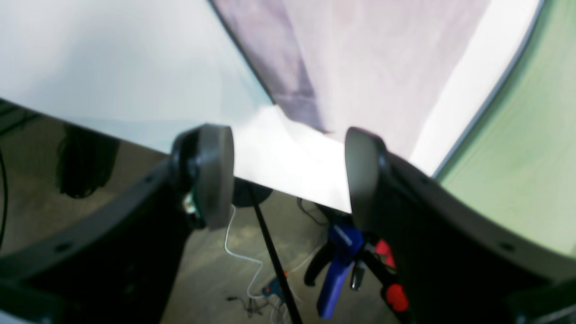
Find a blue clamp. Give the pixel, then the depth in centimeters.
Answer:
(337, 261), 29.9 centimeters

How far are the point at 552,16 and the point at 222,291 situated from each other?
4.191 ft

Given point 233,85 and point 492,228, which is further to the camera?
point 233,85

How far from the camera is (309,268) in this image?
13.12 inches

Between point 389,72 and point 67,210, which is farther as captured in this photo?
point 67,210

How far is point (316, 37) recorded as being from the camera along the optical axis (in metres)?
0.144

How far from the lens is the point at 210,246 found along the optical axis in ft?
3.323

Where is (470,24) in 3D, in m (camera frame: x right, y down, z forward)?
(0.132, -0.100, 0.177)

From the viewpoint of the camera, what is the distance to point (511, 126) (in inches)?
9.14

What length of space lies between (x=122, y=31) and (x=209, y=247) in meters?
1.015

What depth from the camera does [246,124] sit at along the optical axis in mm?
153

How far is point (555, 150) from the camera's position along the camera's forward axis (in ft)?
0.908

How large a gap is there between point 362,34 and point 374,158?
0.105 metres

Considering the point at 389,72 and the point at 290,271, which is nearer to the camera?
the point at 389,72

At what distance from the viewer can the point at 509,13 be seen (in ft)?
0.605

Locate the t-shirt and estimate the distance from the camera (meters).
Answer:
(359,58), 0.159 meters

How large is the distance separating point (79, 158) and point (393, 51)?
912mm

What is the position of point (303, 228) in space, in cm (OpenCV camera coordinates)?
(6.7, 30.8, 115.2)

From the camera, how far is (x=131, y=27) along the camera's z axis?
11.7 cm
